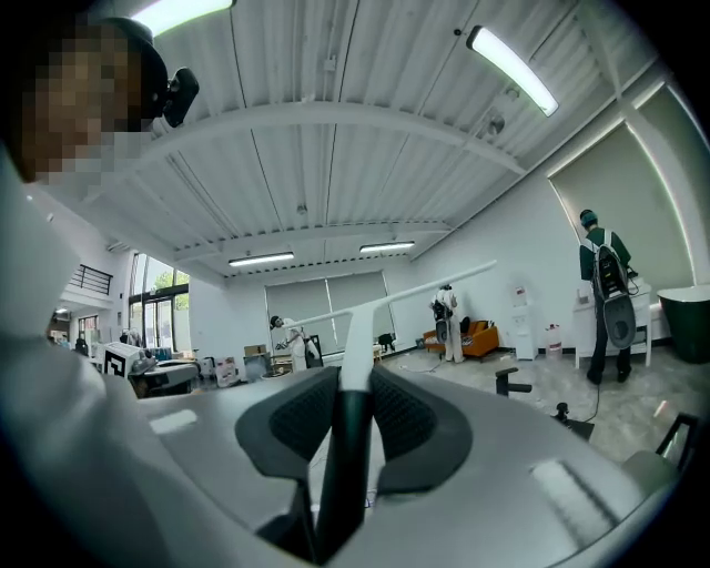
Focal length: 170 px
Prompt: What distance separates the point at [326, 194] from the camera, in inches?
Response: The point at [326, 194] sits about 83 inches away.

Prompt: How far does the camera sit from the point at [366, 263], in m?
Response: Maybe 5.32 meters.

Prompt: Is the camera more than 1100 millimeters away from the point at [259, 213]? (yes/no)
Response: Yes.

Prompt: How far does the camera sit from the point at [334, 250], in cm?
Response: Close to 412 centimeters.

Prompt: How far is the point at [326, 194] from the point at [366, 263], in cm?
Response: It comes to 334 centimeters.

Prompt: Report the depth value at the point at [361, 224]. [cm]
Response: Its depth is about 305 centimeters.

